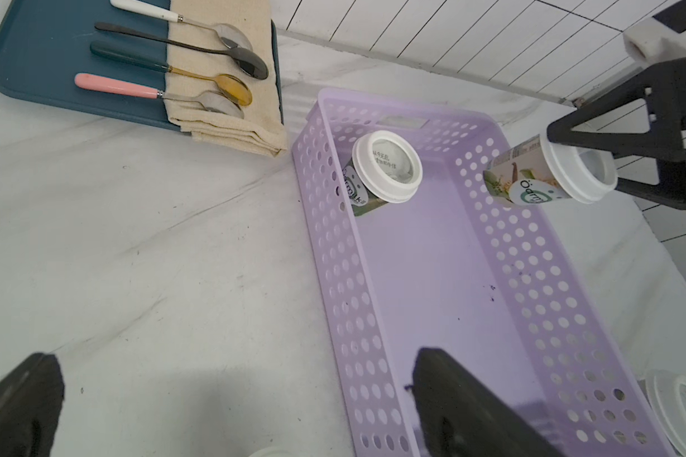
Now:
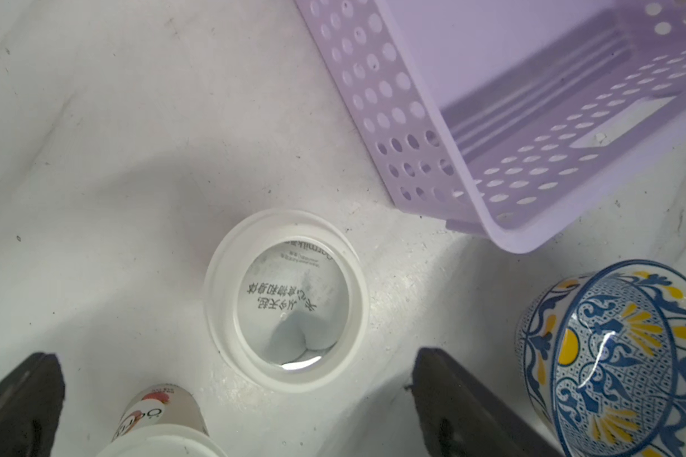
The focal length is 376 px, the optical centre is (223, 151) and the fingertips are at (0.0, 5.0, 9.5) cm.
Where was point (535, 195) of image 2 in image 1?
out of view
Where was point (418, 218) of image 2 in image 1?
out of view
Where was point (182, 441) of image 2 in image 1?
out of view
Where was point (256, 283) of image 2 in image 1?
out of view
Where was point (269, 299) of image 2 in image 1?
out of view
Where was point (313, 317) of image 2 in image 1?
out of view
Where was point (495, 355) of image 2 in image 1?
out of view
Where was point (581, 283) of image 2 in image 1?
out of view
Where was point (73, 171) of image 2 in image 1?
[141, 354]
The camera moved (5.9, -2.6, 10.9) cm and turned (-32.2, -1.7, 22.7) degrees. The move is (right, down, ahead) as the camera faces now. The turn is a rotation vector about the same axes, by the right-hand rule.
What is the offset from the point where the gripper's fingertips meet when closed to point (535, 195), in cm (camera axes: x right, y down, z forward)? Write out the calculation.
Match in image 1: out of view, so can't triangulate
Depth ≈ 19.1 cm
Right of the camera ≈ 15.8 cm
Down from the camera ≈ 2.0 cm
From the fingertips = (right, down, depth) − fingertips = (15.8, 2.0, 19.1) − (0.0, 5.0, 9.5) = (15.8, -3.0, 9.6) cm
Between the fingers? no
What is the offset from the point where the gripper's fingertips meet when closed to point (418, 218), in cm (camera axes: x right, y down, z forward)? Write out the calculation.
Match in image 1: out of view, so can't triangulate
Depth ≈ 24.9 cm
Right of the camera ≈ 12.9 cm
Down from the camera ≈ 4.1 cm
From the fingertips = (right, down, depth) − fingertips = (12.9, 4.1, 24.9) − (0.0, 5.0, 9.5) = (12.9, -0.9, 15.4) cm
Between the fingers? no
